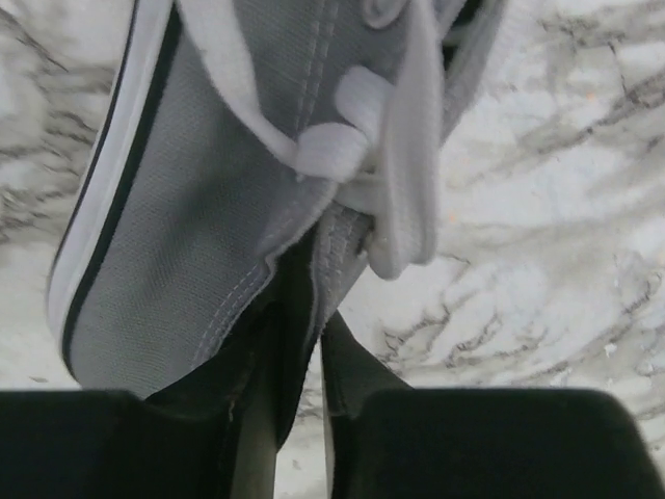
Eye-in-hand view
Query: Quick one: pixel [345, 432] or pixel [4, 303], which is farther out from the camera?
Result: Looks like pixel [4, 303].
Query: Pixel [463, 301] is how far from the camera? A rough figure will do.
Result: I'd estimate 20 cm.
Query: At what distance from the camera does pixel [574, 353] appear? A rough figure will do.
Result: It's roughly 23 cm from the lens.
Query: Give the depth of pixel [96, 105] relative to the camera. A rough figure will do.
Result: Depth: 13 cm.
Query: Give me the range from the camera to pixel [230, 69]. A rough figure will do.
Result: Pixel [230, 69] sits about 11 cm away.
